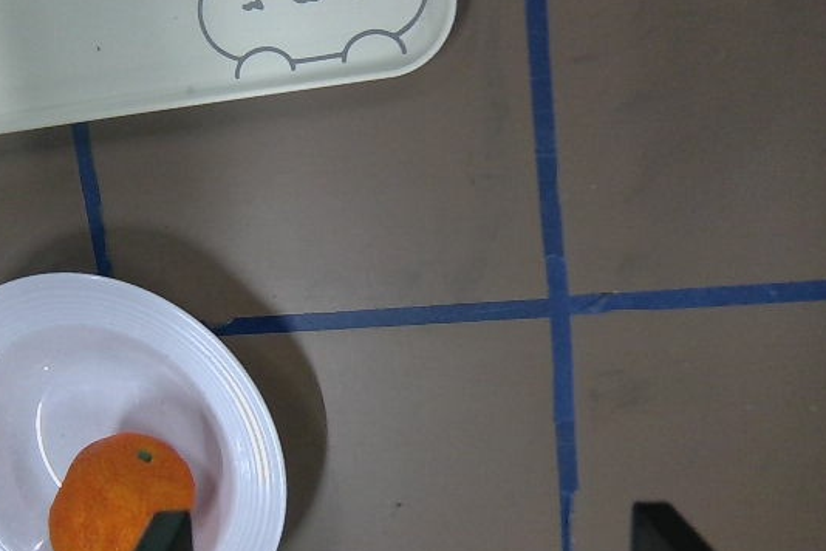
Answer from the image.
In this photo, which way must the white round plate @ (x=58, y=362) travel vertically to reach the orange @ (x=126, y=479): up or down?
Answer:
down
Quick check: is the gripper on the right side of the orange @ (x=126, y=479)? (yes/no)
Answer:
yes
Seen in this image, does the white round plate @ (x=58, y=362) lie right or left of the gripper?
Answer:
left
